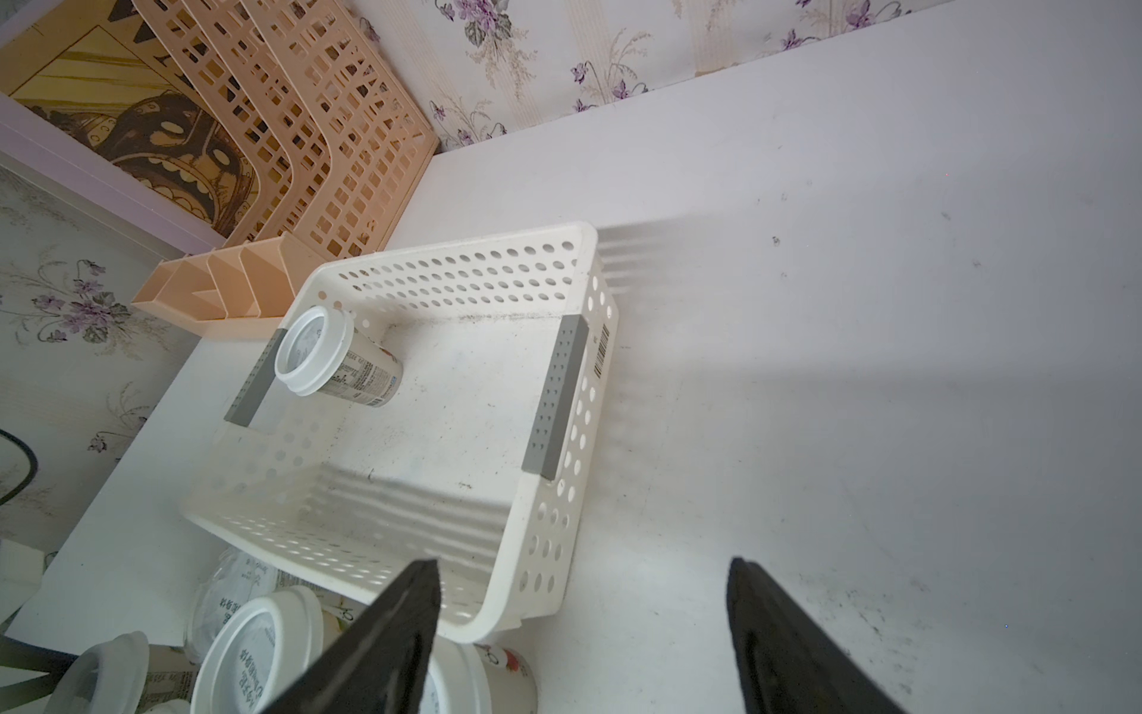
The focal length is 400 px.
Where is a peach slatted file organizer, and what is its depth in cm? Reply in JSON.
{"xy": [239, 125], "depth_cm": 51.3}
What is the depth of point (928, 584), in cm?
17.4
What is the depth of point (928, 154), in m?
0.267
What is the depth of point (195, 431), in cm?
50.6
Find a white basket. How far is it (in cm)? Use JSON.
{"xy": [366, 489], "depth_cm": 33.2}
